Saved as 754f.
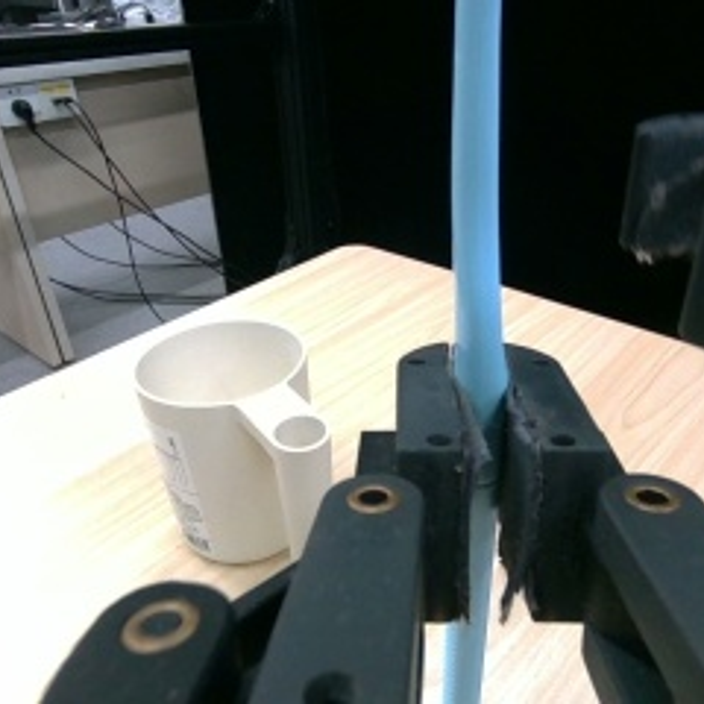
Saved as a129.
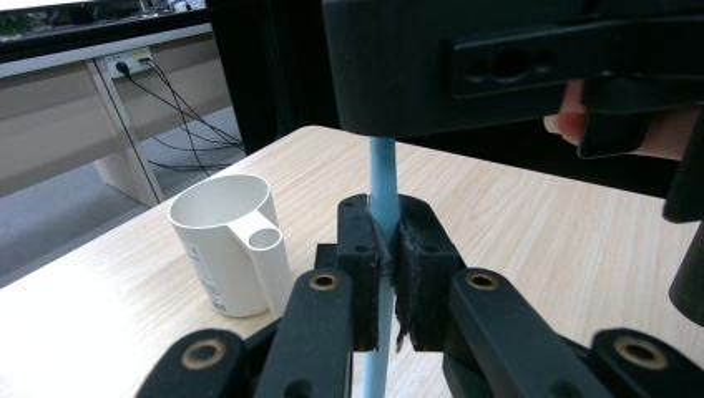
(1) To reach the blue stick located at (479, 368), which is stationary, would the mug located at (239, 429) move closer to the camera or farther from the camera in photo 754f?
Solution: closer
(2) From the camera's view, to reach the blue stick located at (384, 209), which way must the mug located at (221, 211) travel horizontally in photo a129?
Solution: right
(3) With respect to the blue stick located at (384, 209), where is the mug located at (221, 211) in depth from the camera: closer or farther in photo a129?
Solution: farther
